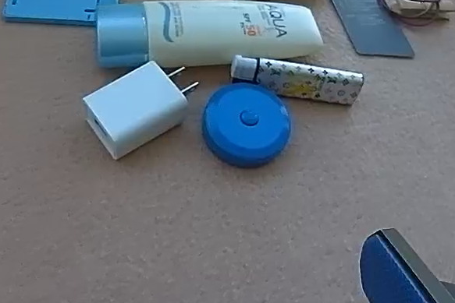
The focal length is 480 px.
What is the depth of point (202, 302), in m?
0.22
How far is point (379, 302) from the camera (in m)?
0.09
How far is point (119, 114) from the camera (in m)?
0.25
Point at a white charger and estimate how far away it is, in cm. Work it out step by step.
Position in the image: (142, 105)
Opposite edges: (94, 132), (176, 85)
Size in pixels = sqrt((176 - 94)^2 + (132 - 85)^2) = 95 px
True size ≈ 5.0 cm
Depth = focal length * true size / size in pixels = 480 * 5.0 / 95 = 25.3 cm
